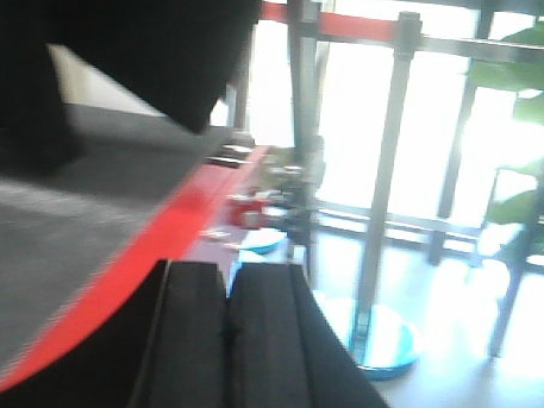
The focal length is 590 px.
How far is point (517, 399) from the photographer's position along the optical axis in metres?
1.461

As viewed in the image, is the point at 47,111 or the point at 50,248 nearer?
the point at 50,248

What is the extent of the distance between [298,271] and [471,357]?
1603 mm

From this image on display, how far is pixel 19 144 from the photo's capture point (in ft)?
1.535

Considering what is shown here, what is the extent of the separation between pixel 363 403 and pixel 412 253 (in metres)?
2.092

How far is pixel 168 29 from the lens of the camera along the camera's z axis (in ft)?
1.586

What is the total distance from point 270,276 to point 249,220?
44.7cm

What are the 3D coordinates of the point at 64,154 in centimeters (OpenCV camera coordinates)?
(-17.7, -4.3, 48.8)

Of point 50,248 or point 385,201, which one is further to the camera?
point 385,201

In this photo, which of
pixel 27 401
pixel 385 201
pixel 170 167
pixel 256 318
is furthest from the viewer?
pixel 385 201

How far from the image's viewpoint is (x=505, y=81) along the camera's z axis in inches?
60.17

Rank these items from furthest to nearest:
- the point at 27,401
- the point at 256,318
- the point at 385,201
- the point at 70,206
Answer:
1. the point at 385,201
2. the point at 70,206
3. the point at 256,318
4. the point at 27,401

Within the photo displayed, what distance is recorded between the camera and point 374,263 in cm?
144.4

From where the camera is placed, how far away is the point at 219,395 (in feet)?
0.274

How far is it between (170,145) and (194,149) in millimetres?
25

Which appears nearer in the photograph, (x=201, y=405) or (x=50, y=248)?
(x=201, y=405)

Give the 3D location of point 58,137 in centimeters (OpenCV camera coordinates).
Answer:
(-17.7, -5.6, 47.5)

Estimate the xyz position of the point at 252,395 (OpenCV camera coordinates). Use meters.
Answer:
(-0.003, 0.027, 0.084)

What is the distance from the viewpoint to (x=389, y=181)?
4.450ft

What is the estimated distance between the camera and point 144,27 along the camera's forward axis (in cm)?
47.9

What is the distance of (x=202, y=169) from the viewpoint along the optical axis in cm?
54.2

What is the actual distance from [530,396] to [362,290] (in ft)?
1.482

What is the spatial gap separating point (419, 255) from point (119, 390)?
2.106m
